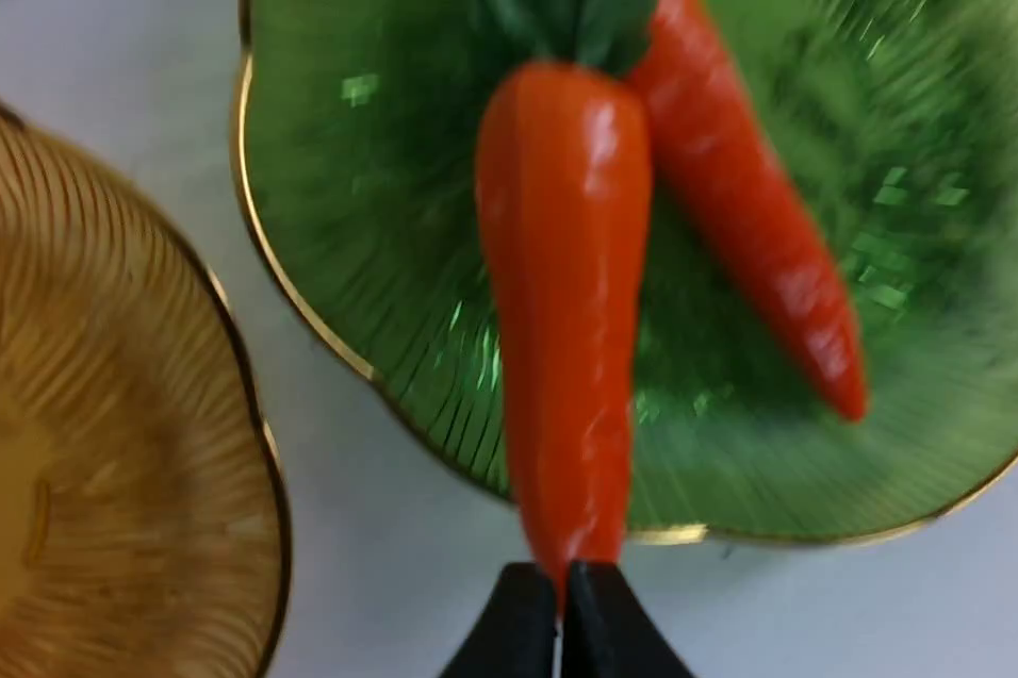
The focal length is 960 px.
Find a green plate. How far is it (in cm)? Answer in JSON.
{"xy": [973, 118], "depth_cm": 29.1}
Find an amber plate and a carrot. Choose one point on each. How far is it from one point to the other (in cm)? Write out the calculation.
Amber plate: at (74, 519), depth: about 26.3 cm
Carrot: at (718, 163), depth: about 25.1 cm
Offset across the image: about 19.8 cm
Depth offset = 26.3 - 25.1 = 1.2 cm
Total distance = sqrt(offset across the image^2 + depth offset^2) = sqrt(19.8^2 + 1.2^2) = 19.8 cm
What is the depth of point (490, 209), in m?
0.213
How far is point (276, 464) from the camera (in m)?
0.245
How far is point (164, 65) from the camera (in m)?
0.273
